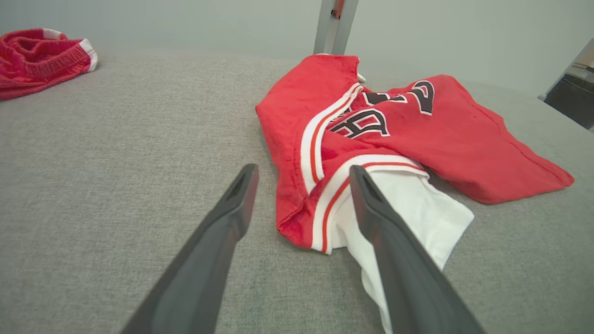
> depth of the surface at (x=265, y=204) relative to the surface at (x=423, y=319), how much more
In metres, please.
Roughly 0.128m farther from the camera.
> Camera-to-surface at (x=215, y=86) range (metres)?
0.287m.
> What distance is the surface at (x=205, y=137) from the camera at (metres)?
0.218m.
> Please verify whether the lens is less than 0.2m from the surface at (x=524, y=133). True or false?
False
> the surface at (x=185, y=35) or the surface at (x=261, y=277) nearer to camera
The surface at (x=261, y=277), I think.
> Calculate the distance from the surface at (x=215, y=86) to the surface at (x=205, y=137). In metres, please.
That's roughly 0.101m.
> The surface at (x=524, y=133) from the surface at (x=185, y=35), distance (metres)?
Around 0.781m, point to point.
